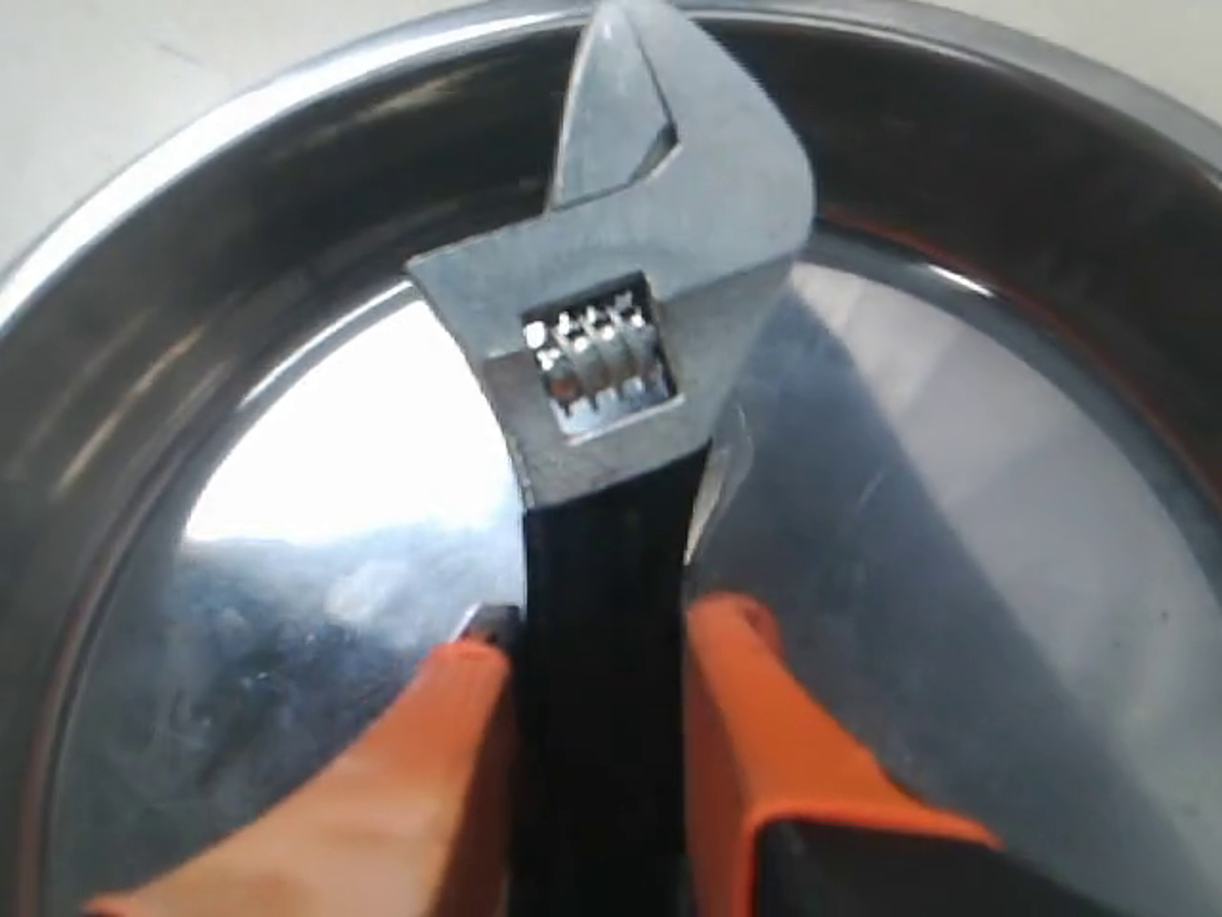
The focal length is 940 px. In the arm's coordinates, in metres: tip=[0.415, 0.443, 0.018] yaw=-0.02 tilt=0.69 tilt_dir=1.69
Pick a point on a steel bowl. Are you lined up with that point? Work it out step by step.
Steel bowl: at (993, 478)
Where the gripper would land if it went straight down: (604, 669)
Gap right in the picture ≈ 0.054 m
Gap up in the picture ≈ 0.028 m
Picture right, in the arm's axes = (cos(yaw), sin(yaw)) = (cos(-0.02), sin(-0.02)) = (1.000, -0.020)
Picture up, in the arm's axes = (-sin(yaw), cos(yaw)) = (0.020, 1.000)
Move = gap right × picture right + gap up × picture up = 0.054 × (1.000, -0.020) + 0.028 × (0.020, 1.000) = (0.055, 0.027) m
New position = tip + move = (0.415, 0.443) + (0.055, 0.027) = (0.470, 0.470) m
Distance to move = √(0.055² + 0.027²) = 0.061 m
Lined up (within 0.02 m)? 0.061 ≥ 0.02, so no
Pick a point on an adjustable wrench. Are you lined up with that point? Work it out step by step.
Adjustable wrench: at (631, 289)
Where the gripper would land if it went straight down: (604, 669)
Gap right in the picture ≈ 0.006 m
Gap up in the picture ≈ 0.034 m
Picture right, in the arm's axes = (cos(yaw), sin(yaw)) = (cos(-0.02), sin(-0.02)) = (1.000, -0.020)
Picture up, in the arm's axes = (-sin(yaw), cos(yaw)) = (0.020, 1.000)
Move = gap right × picture right + gap up × picture up = 0.006 × (1.000, -0.020) + 0.034 × (0.020, 1.000) = (0.007, 0.034) m
New position = tip + move = (0.415, 0.443) + (0.007, 0.034) = (0.422, 0.477) m
Distance to move = √(0.007² + 0.034²) = 0.035 m
Lined up (within 0.02 m)? 0.035 ≥ 0.02, so no
